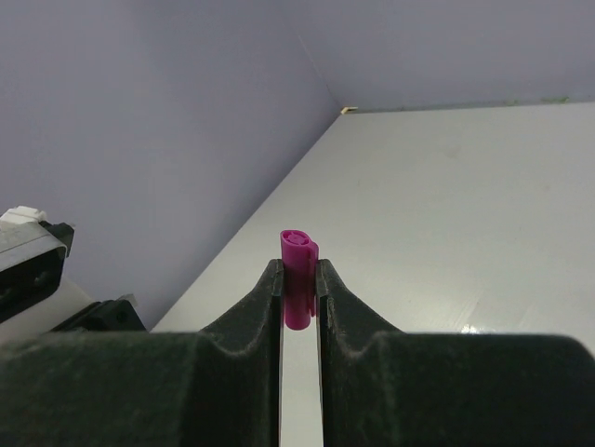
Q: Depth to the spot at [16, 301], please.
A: Roughly 7.4 inches from the viewpoint.
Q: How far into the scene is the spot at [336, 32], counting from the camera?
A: Maybe 30.6 inches.
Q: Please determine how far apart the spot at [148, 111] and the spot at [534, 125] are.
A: That's roughly 26.1 inches.
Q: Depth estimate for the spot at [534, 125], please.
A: Depth: 21.8 inches.
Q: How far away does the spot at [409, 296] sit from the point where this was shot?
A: Maybe 18.6 inches.
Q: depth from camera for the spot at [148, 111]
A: 27.0 inches, roughly.
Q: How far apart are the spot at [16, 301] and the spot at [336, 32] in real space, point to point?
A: About 30.6 inches apart.
